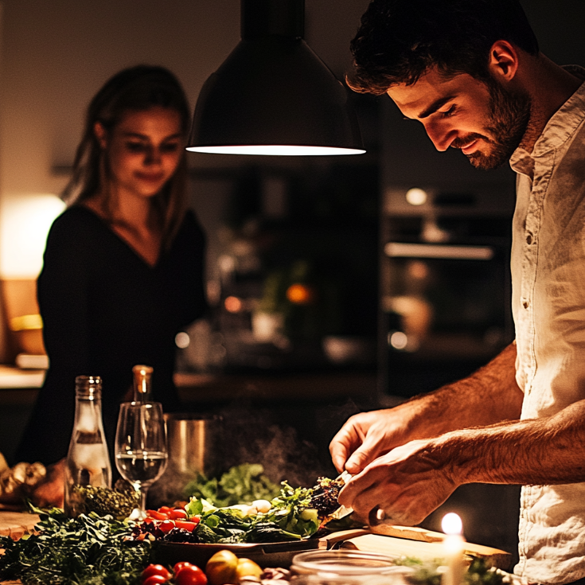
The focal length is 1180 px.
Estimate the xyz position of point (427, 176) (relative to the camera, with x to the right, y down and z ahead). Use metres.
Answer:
(0.46, -0.39, 3.99)

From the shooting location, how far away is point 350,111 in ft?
6.68

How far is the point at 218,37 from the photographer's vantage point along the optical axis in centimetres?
488

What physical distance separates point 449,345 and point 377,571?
2.90 m

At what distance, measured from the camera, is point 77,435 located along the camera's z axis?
2081 millimetres

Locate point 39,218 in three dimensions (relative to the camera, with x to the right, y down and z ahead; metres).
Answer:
(-0.98, -0.29, 4.61)

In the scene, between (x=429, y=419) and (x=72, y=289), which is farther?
(x=72, y=289)

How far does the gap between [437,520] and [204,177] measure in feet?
7.98

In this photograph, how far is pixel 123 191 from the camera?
3.24 m

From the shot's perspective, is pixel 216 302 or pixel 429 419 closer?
pixel 429 419

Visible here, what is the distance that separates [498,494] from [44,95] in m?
2.38

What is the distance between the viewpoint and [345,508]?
1.90 metres

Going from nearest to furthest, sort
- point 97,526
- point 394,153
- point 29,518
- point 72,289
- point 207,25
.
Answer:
point 97,526 → point 29,518 → point 72,289 → point 394,153 → point 207,25

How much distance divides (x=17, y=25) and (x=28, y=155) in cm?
49

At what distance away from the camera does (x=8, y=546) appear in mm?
1823

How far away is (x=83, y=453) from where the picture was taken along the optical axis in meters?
2.07

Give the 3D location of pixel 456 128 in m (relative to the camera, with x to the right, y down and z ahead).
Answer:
(0.27, -0.27, 1.94)

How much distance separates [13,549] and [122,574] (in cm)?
24

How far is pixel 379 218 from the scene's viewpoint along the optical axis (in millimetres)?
5674

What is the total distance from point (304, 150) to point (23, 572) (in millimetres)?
844

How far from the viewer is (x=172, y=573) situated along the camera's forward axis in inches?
67.6

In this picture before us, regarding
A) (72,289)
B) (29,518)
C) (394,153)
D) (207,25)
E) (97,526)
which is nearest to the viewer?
(97,526)

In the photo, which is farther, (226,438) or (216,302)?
(216,302)
